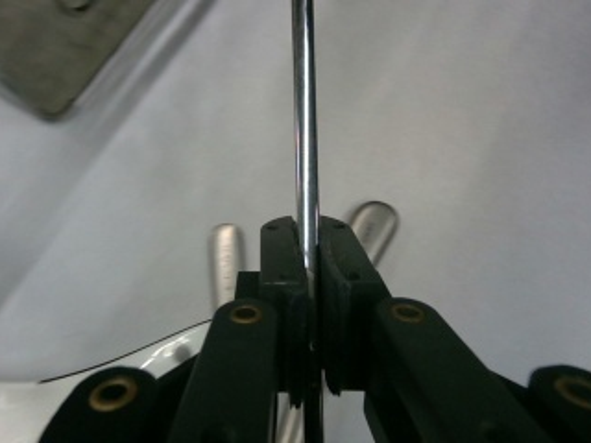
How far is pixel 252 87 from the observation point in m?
0.181

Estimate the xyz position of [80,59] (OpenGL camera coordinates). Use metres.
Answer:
(-0.090, 0.068, -0.162)

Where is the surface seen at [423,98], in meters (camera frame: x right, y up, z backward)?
(0.058, 0.056, -0.185)

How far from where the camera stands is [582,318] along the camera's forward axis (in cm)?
16.2

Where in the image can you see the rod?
(303,130)

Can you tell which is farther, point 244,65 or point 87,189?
point 244,65

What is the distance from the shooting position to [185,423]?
0.158ft

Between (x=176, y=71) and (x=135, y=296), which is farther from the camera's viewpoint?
(x=176, y=71)

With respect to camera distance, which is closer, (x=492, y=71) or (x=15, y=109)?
(x=15, y=109)

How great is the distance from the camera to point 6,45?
12.9 centimetres

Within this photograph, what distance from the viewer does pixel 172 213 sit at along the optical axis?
0.163m

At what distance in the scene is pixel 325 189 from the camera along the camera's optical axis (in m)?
0.170

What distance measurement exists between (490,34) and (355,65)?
2.70 inches

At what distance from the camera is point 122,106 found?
0.574 ft

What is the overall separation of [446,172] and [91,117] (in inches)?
6.19

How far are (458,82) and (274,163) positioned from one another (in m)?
0.094

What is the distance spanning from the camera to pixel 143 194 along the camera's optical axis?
0.164 meters

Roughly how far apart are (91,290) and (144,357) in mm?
34
